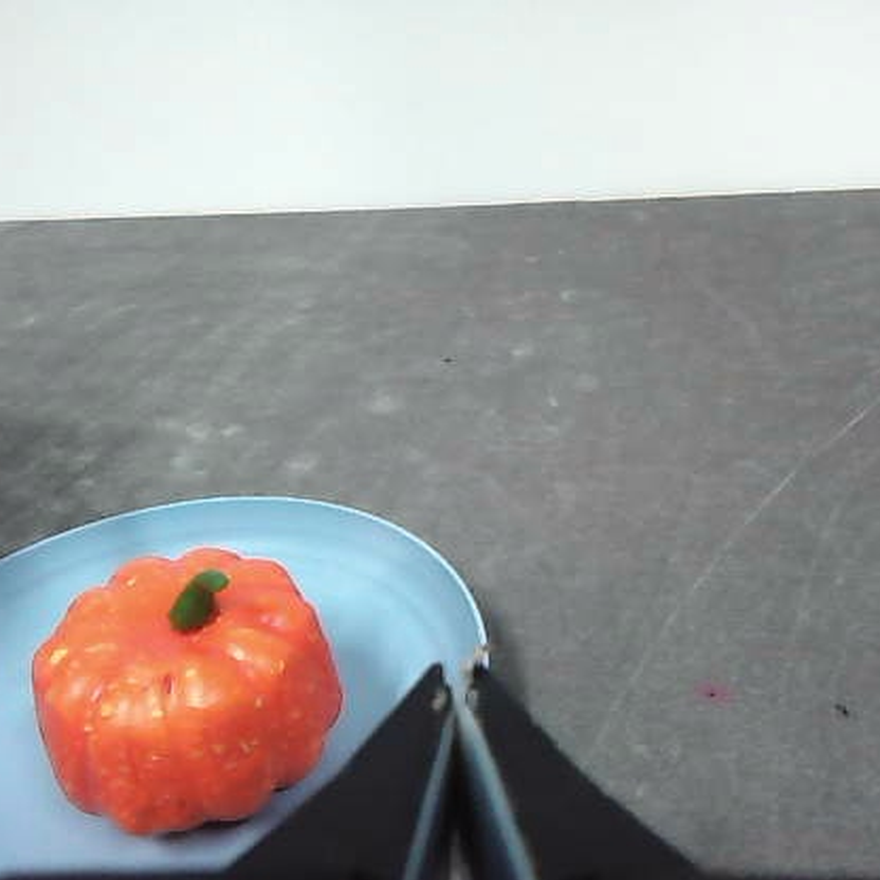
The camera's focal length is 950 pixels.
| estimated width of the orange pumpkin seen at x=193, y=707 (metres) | 0.07 |
